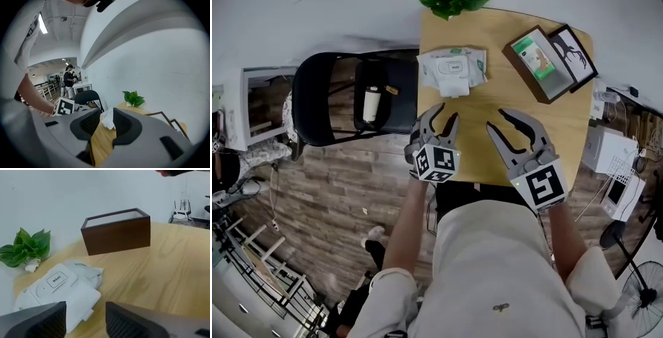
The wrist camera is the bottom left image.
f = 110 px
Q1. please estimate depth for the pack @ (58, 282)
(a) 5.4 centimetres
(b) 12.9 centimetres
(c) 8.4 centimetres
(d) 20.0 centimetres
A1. d

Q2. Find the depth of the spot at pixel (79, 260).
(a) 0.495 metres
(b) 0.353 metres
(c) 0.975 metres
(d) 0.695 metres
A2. b

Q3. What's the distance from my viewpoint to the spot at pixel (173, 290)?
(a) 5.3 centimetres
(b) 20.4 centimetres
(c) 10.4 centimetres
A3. b

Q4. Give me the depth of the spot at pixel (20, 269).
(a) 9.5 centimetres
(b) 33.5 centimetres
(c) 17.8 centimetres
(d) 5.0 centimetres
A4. b

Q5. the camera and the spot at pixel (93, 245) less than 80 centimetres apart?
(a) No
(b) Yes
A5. b

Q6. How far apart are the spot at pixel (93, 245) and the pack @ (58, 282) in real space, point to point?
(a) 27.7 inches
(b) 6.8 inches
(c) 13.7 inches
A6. b

